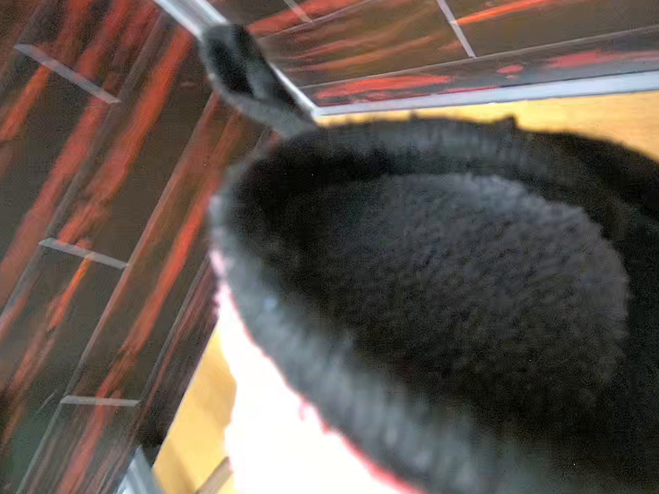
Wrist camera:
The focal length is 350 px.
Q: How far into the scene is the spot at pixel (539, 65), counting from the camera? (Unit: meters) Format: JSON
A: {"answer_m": 0.393}
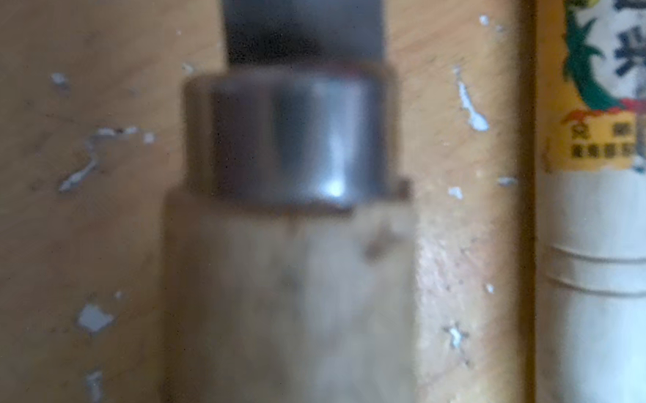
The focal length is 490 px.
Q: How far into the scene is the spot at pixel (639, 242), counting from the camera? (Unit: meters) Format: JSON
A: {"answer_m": 0.100}
